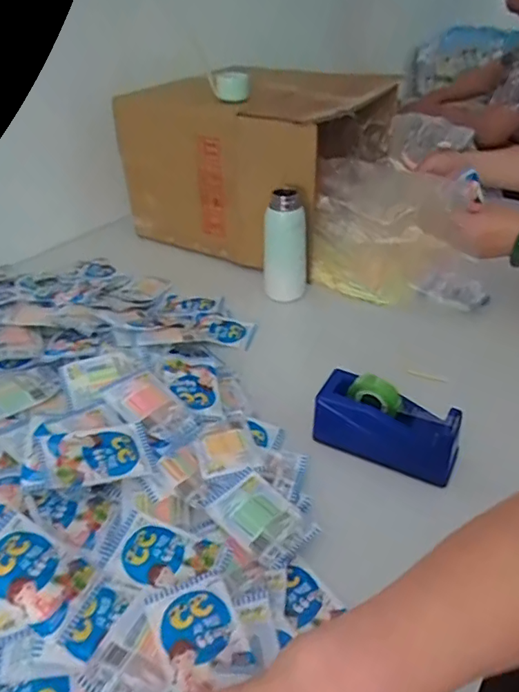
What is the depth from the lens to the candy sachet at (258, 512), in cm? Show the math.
Edge pixels: (208, 480), (295, 556)
Real size across the view ~ 10.9 cm
Size in pixels = sqrt((295 - 208)**2 + (556 - 480)**2) = 116 px
Focal length ~ 530 px
Distance from the camera = focal length * real size / size in pixels = 530 * 10.9 / 116 = 49.8 cm
